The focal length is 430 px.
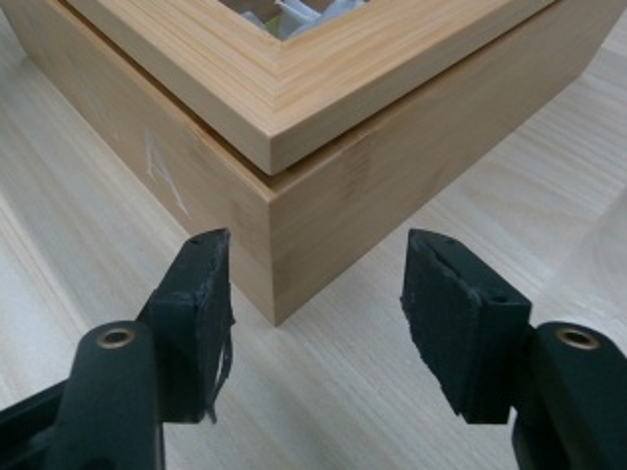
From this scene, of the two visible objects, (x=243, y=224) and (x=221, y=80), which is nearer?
(x=221, y=80)

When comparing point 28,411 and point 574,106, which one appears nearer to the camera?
point 28,411

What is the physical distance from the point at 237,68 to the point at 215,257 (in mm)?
44

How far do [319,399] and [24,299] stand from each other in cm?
11.8

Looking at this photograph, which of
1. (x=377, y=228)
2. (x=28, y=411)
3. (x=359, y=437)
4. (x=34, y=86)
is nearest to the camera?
(x=28, y=411)

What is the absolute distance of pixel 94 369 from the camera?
0.190ft

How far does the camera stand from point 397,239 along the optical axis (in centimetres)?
18.4

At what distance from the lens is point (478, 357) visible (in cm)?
7.4

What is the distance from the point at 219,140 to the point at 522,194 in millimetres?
151

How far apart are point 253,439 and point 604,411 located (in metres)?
0.108

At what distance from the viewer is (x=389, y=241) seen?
7.21 inches

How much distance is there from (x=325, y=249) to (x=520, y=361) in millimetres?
78

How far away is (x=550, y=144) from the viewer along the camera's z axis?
0.222 meters

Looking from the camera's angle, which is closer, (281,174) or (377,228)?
(281,174)

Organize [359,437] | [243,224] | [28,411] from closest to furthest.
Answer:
[28,411]
[243,224]
[359,437]

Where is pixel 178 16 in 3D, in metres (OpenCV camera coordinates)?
(-0.035, -0.056, 0.108)

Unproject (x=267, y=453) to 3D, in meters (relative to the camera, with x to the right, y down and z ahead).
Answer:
(-0.015, 0.069, 0.135)

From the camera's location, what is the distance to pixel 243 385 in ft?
0.481

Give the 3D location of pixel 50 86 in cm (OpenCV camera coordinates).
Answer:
(-14.7, -8.3, 22.9)

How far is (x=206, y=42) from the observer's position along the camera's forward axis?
0.102 metres

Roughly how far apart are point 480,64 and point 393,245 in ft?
0.249

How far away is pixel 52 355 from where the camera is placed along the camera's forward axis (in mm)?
148

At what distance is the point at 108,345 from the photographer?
6.3cm
